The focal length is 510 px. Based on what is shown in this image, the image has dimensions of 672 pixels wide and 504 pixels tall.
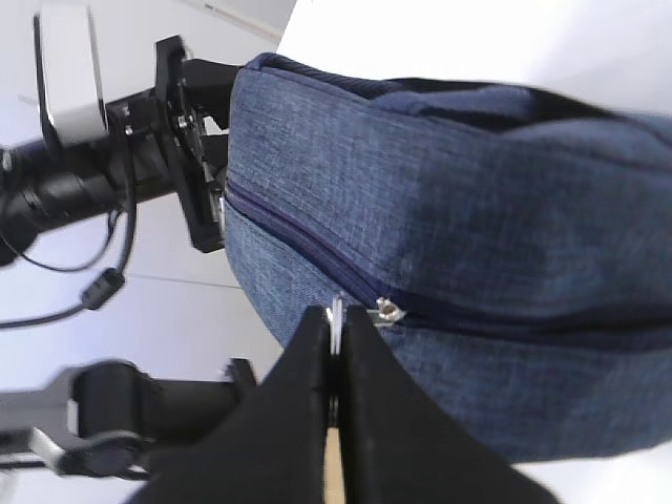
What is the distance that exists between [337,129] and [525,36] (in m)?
0.282

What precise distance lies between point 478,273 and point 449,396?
0.035 m

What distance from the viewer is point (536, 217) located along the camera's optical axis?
134 millimetres

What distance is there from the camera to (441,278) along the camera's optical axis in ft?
0.459

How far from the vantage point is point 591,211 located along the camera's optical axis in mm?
137

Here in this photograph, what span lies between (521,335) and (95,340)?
1.223 m

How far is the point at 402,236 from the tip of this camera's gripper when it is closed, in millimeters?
36

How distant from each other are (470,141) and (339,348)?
62 mm

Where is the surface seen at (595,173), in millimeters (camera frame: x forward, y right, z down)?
(135, 67, -16)

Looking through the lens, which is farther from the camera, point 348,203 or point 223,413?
point 223,413

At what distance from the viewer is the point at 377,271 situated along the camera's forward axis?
0.479 ft

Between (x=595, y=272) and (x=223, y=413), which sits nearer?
(x=595, y=272)

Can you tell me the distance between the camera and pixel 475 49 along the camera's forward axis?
42.0cm

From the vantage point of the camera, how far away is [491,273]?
0.138 metres

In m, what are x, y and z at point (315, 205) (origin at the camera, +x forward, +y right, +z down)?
(0.173, -0.008, -0.010)

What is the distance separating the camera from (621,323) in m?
0.149

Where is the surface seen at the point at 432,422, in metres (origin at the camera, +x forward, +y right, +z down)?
(0.074, 0.013, 0.027)

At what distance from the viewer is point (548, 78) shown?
1.173 feet

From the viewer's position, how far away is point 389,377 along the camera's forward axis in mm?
86

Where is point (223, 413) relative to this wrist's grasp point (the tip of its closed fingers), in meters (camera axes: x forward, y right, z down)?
(0.409, -0.117, 0.158)

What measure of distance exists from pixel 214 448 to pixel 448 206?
8.8cm

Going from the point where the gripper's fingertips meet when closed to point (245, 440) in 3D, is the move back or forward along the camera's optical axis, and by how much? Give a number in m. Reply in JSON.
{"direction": "back", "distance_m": 0.052}

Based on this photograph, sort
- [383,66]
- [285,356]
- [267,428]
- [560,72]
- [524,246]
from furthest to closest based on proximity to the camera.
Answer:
1. [383,66]
2. [560,72]
3. [524,246]
4. [285,356]
5. [267,428]

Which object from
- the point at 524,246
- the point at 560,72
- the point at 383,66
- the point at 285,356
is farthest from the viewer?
the point at 383,66

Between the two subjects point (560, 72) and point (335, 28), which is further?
point (335, 28)

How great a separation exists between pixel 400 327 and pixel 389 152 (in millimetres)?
48

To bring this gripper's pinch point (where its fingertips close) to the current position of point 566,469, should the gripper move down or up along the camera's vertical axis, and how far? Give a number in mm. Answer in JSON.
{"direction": "down", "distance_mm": 115}
